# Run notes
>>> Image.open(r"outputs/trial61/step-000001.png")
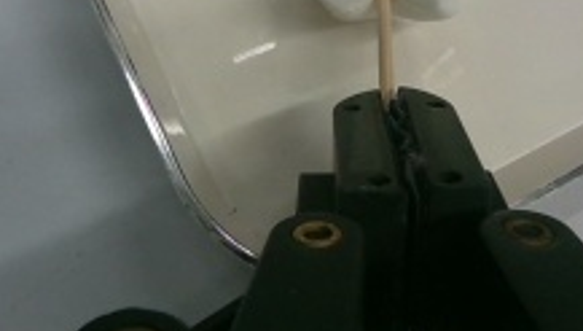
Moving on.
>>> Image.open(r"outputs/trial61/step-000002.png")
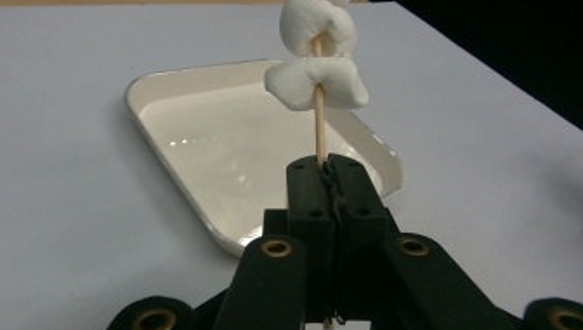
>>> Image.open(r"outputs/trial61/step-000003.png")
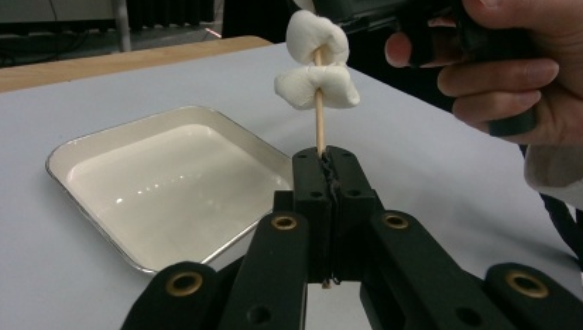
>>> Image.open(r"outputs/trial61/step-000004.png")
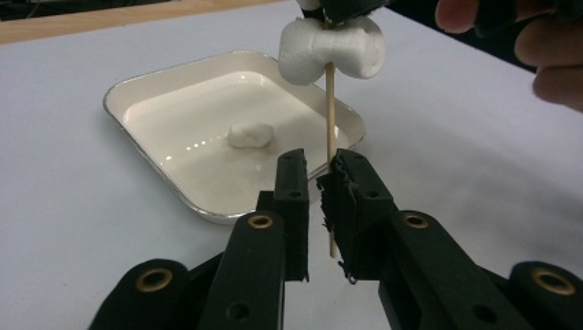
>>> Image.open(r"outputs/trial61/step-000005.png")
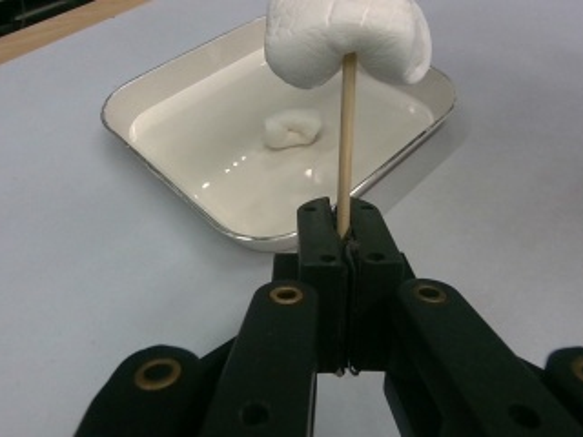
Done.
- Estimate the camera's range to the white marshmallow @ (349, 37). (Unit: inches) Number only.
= 4
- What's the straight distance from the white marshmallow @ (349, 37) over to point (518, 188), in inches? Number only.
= 5
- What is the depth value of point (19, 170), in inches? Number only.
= 9
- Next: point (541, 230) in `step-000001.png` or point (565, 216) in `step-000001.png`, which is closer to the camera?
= point (541, 230) in `step-000001.png`
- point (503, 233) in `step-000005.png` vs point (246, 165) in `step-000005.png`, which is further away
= point (246, 165) in `step-000005.png`
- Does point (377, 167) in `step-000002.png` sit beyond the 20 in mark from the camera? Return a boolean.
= false
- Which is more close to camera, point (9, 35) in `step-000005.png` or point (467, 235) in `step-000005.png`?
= point (467, 235) in `step-000005.png`
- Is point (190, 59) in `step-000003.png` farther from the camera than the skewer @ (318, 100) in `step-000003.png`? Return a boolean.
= true
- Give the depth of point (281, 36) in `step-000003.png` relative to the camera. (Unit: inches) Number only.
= 44
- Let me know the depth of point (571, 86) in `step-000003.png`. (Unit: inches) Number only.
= 6
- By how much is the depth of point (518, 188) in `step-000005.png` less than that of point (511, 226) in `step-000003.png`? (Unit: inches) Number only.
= 4
